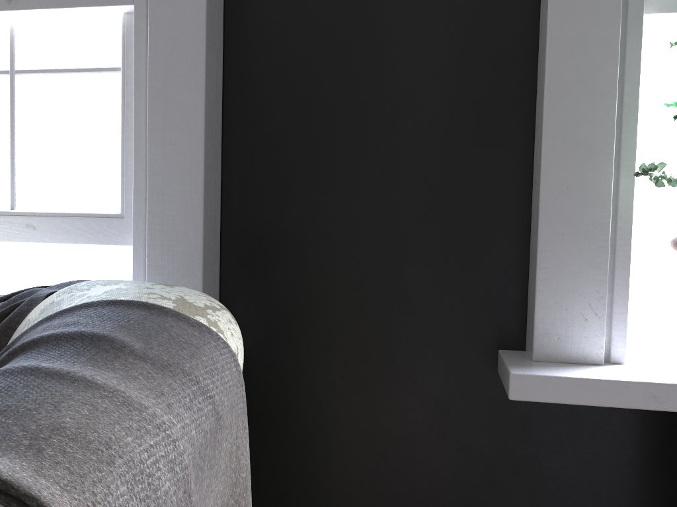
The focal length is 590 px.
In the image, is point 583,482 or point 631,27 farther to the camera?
point 583,482

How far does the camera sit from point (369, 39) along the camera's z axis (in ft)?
5.67

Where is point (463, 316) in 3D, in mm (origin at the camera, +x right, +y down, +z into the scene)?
(368, 151, 1721)

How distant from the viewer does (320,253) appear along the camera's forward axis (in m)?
1.79

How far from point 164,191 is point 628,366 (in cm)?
137

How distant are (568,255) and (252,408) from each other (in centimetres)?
104

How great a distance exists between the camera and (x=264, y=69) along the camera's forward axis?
1.79 m

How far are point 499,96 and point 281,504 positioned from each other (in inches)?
55.3

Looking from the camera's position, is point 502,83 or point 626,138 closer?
point 626,138

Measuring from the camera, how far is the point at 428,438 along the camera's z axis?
1.76 meters

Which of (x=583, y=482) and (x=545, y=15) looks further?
(x=583, y=482)

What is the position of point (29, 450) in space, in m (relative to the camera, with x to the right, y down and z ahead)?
(-0.27, 0.16, 0.52)

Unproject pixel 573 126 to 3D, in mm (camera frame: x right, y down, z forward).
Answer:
(606, -358, 1511)

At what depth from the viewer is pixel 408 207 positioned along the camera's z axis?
173 centimetres

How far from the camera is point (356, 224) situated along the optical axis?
5.79 ft

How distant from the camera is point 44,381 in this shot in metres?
0.61

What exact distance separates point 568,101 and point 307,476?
1325mm

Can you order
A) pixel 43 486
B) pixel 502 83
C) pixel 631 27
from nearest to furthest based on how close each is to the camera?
pixel 43 486, pixel 631 27, pixel 502 83

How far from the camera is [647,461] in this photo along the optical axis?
165 centimetres

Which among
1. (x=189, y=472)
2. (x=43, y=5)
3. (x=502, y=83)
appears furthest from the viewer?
(x=43, y=5)

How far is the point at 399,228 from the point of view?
174 centimetres

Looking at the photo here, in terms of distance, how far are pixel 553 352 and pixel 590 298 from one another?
0.17m

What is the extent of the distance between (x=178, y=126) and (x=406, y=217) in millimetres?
718
